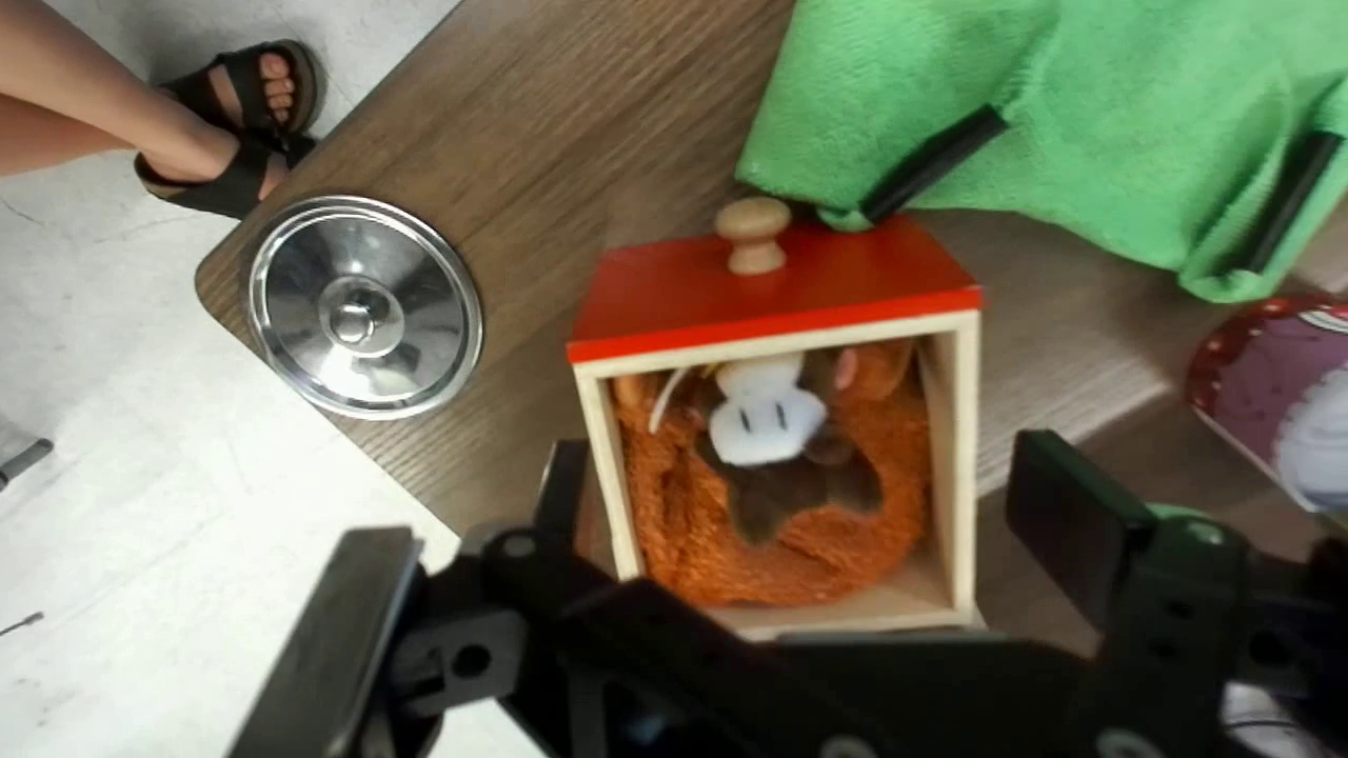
Operator: I want the one farther from the camera, the steel lid at (362, 293) or the rust-brown plush at (835, 551).
Robot: steel lid
Operator: width check, the steel lid at (362, 293) vs 3 inches: is it wider
Robot: yes
